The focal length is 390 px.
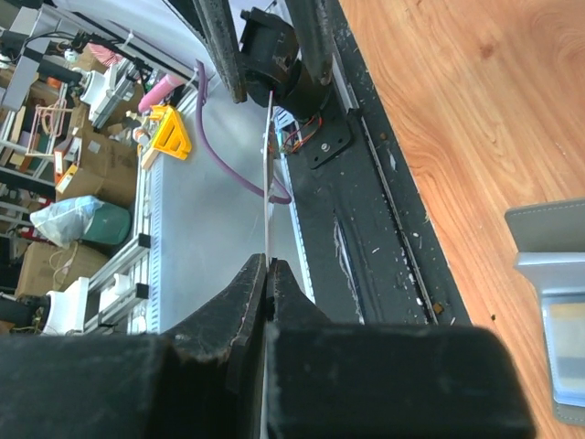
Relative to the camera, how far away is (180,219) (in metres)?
0.734

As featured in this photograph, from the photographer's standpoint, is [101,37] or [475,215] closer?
[475,215]

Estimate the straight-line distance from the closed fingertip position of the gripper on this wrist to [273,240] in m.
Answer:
0.376

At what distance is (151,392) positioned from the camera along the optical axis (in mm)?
34

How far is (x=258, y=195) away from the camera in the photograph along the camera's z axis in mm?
578

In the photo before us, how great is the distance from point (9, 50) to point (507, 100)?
4.277 feet

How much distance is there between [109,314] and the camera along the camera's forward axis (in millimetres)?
786

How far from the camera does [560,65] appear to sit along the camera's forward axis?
1.083ft

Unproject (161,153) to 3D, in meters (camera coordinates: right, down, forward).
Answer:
(-0.304, -0.153, 0.899)

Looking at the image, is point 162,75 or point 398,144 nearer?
point 398,144

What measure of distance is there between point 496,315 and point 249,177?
1.326 feet

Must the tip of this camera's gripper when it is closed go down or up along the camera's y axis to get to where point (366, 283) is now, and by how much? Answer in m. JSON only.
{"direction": "down", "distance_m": 0.049}

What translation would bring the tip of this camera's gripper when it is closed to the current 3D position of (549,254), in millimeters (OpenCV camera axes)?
(174, 5, 105)

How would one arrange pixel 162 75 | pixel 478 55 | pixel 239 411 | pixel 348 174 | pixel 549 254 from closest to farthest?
pixel 239 411 < pixel 549 254 < pixel 478 55 < pixel 348 174 < pixel 162 75

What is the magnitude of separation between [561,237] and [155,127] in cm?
86.4

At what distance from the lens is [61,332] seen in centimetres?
84.0

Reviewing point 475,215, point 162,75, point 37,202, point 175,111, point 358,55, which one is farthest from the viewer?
point 37,202

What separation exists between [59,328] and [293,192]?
66.4cm

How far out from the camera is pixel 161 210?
2.649 feet

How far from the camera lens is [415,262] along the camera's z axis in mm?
377

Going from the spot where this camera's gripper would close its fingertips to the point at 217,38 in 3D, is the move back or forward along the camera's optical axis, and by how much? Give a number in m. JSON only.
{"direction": "back", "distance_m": 0.026}

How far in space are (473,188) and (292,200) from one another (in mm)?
231

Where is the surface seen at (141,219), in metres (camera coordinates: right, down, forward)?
(-0.342, -0.001, 0.877)

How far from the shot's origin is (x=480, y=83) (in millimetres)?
379

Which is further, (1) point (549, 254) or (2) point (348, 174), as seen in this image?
(2) point (348, 174)

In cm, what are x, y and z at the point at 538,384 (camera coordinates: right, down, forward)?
(17.4, 11.6, 27.8)

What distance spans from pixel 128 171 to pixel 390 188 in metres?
3.358
